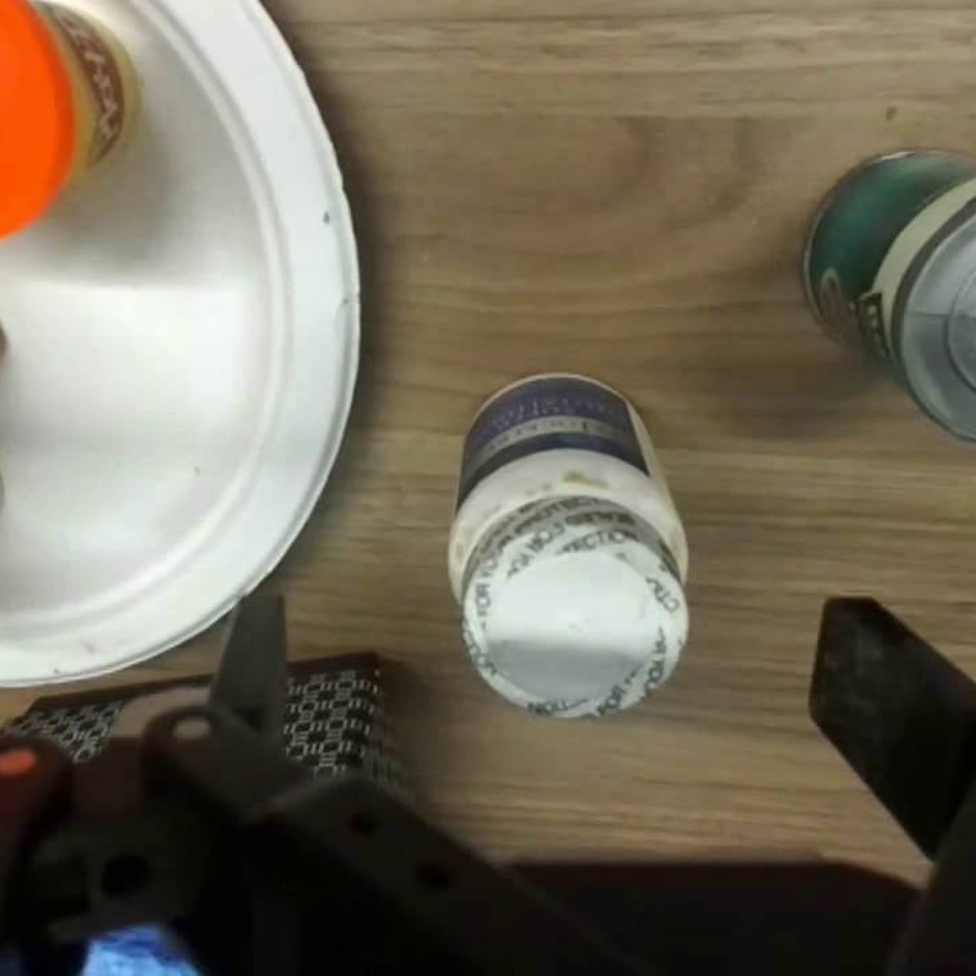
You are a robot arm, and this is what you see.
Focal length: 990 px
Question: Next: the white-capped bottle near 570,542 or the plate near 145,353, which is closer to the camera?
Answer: The white-capped bottle.

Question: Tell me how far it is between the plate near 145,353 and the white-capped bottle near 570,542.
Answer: 5.3 inches.

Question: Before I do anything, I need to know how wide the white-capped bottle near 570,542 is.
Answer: 1.7 inches.

